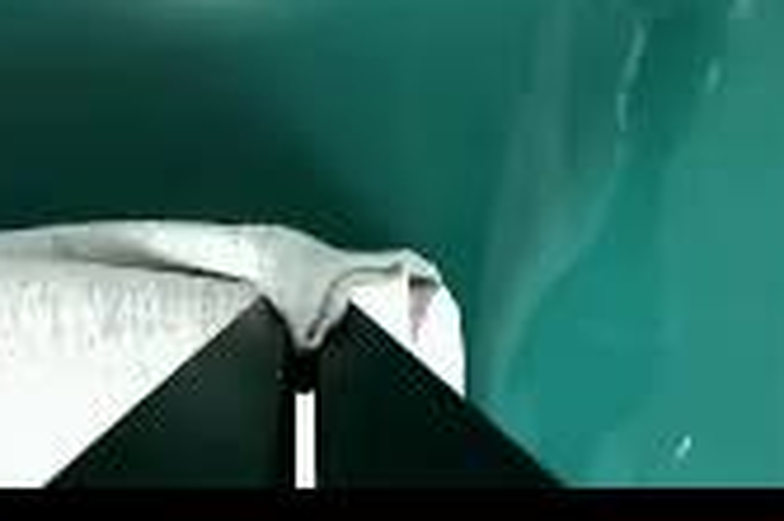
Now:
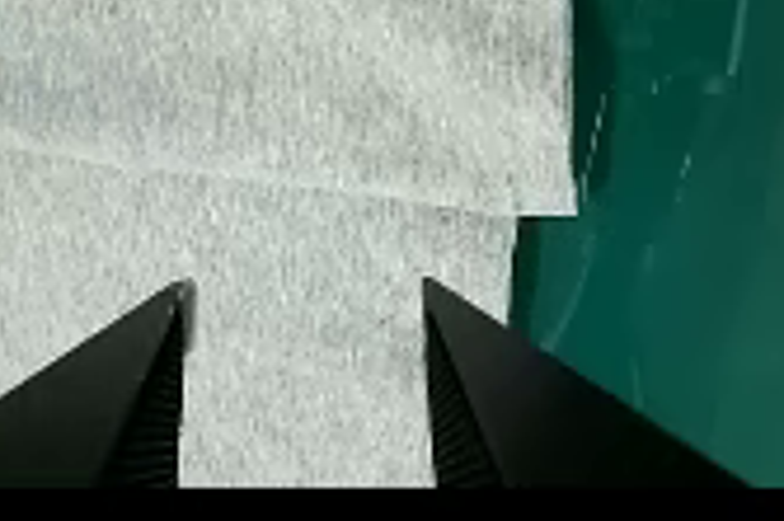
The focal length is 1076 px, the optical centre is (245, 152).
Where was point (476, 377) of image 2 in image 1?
on the gripper
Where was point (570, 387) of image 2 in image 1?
on the gripper
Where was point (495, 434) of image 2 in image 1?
on the gripper
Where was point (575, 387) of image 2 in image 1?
on the gripper
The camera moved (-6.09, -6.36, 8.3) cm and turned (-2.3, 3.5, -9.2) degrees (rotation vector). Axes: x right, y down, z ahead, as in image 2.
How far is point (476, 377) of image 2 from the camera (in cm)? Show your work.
Same point in image 1: it moves with the camera, so can't triangulate
Depth: about 14.6 cm
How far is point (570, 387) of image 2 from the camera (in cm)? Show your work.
Same point in image 1: it moves with the camera, so can't triangulate
Depth: about 13.0 cm
